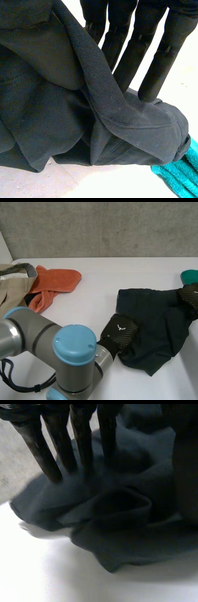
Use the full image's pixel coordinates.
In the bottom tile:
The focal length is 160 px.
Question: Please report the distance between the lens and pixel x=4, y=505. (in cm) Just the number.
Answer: 59.3

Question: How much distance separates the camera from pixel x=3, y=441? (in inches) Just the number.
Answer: 25.4

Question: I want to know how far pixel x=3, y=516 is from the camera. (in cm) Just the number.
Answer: 43.7

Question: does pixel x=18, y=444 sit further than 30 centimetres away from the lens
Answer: Yes.

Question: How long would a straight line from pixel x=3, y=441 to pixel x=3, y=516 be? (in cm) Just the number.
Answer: 36.1

